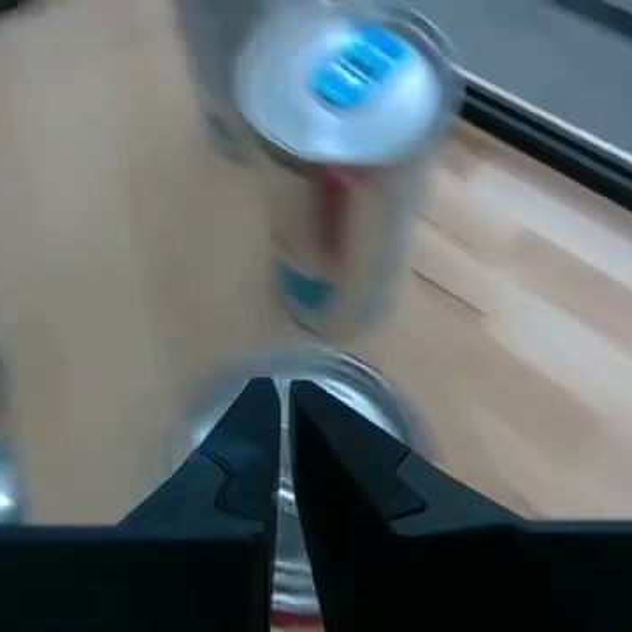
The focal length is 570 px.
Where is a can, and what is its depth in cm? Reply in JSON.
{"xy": [344, 78], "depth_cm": 14.0}
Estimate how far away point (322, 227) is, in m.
0.16
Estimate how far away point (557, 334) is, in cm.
38.3
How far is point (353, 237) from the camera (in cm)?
16.5
